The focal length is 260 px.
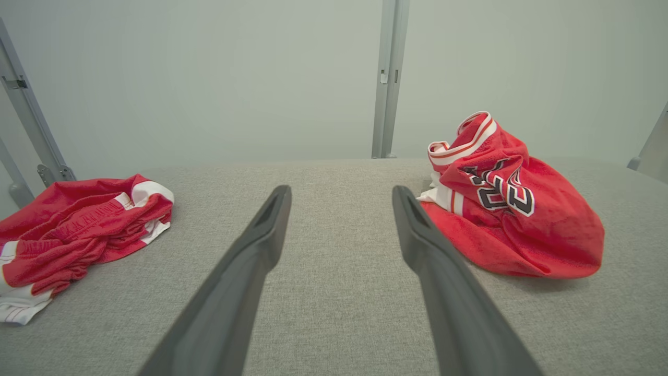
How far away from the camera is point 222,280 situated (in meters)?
0.063

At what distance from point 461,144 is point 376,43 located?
49.1 cm

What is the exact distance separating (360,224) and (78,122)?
896mm

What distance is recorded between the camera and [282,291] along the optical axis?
0.234 m

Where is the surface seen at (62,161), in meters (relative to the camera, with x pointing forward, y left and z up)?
(0.754, 0.848, 0.057)

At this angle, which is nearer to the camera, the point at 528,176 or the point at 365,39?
the point at 528,176

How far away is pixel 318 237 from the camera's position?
290 mm

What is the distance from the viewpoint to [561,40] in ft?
2.296

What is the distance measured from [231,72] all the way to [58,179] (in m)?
0.681

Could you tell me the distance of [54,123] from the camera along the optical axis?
0.698 m

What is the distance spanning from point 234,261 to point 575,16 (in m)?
1.040

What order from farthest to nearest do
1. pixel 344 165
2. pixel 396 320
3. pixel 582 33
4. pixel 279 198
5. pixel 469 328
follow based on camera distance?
pixel 582 33
pixel 344 165
pixel 396 320
pixel 279 198
pixel 469 328

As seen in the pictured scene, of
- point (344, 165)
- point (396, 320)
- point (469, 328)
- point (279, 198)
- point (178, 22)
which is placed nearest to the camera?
point (469, 328)

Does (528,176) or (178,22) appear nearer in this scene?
(528,176)

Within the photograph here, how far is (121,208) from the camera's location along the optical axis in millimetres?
295

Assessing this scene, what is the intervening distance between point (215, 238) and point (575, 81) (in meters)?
1.060

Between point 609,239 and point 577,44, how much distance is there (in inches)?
28.71

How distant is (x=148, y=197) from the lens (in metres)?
0.291

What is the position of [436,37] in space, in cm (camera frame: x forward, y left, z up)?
(68.7, -27.7, 38.9)

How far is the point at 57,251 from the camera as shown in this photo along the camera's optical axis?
221 mm

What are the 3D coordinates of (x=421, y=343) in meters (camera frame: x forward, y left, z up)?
(0.197, -0.068, -0.129)

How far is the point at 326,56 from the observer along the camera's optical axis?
0.680m

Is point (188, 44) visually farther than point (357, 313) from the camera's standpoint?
Yes
